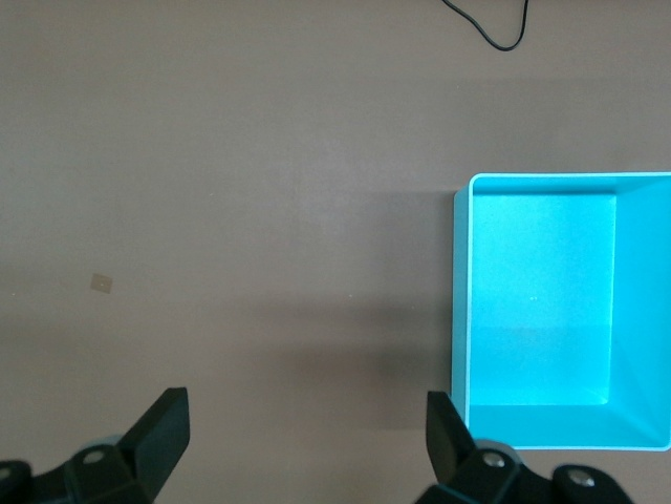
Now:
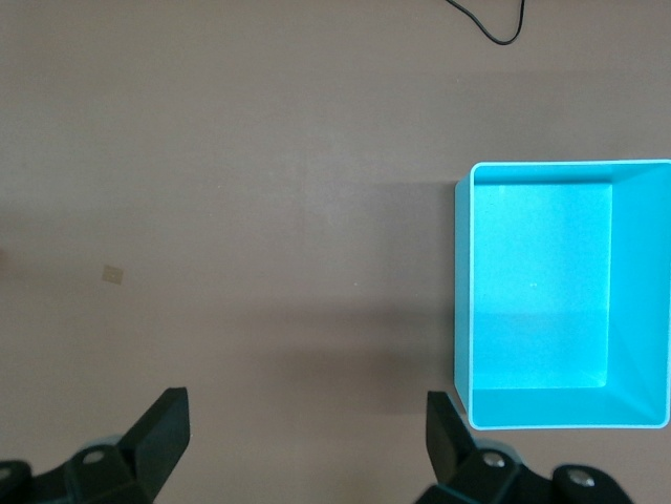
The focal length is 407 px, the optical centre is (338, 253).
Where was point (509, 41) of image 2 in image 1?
[510, 47]
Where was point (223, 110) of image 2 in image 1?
[216, 116]
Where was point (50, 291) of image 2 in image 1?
[38, 299]
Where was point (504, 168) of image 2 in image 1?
[504, 179]
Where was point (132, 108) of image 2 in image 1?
[123, 113]
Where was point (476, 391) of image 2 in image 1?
[473, 406]
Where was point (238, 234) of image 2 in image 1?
[230, 243]
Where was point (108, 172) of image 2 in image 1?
[98, 178]
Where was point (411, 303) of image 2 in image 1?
[407, 316]
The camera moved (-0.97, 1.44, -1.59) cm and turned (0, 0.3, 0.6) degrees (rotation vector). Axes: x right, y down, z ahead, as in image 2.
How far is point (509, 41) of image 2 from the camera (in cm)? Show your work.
Same point in image 1: (510, 47)
Lens distortion: small
Corrected for the turn = (510, 47) rotated by (0, -0.3, -0.6) degrees = (505, 46)
Disparity in y = 46 - 41 = 5 px, too small to triangulate
Depth by eye ≈ 56.1 cm
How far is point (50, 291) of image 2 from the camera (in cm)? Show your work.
Same point in image 1: (38, 299)
Lens distortion: small
Corrected for the turn = (38, 299) rotated by (0, -0.3, -0.6) degrees = (35, 302)
Disparity in x = 35 - 50 = -15 px
Pixels from centre = 35 - 338 = -303 px
Depth = (focal length * move right - pixels from centre * move ahead) / disparity = (407 * (-0.97) - (-303) * (-1.59)) / (-15) = (-394.79 - 481.77) / (-15) = -876.56 / (-15) = 58.4 cm
